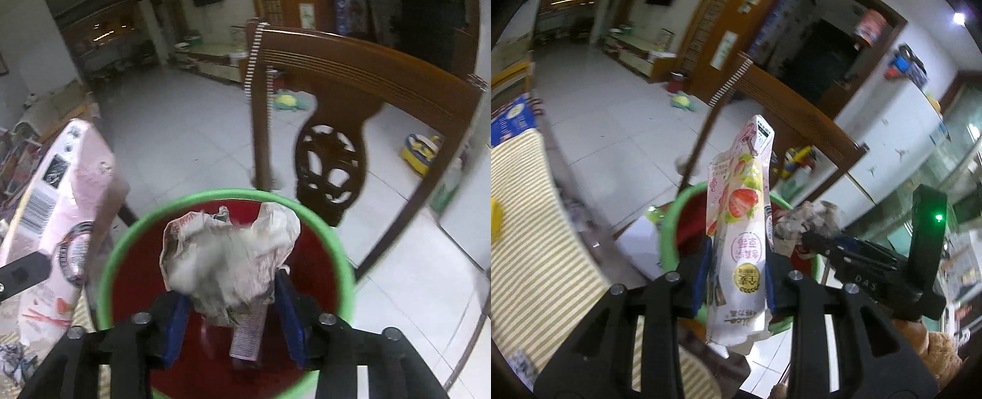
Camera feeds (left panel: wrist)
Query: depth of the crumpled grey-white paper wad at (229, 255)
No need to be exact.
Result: Depth: 11 centimeters.
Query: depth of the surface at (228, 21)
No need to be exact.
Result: Depth: 227 centimeters.
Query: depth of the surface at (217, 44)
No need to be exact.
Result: Depth: 276 centimeters.
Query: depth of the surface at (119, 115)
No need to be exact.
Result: Depth: 261 centimeters.
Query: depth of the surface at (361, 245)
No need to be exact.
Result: Depth: 104 centimeters.
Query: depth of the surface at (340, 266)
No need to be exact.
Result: Depth: 18 centimeters.
